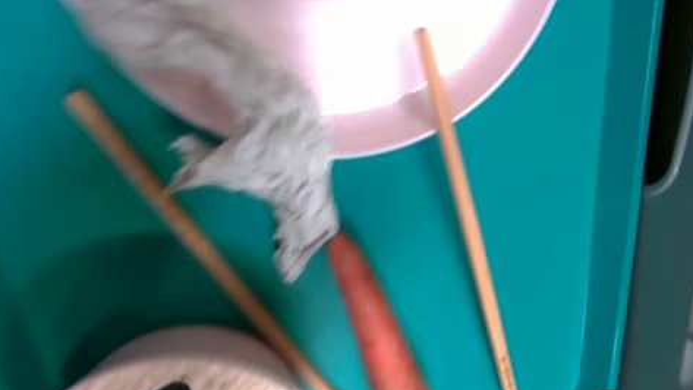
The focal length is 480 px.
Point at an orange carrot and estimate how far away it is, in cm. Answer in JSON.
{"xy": [381, 342], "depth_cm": 22.2}
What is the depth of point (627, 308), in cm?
26.7
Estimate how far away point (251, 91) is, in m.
0.150
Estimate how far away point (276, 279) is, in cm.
21.9
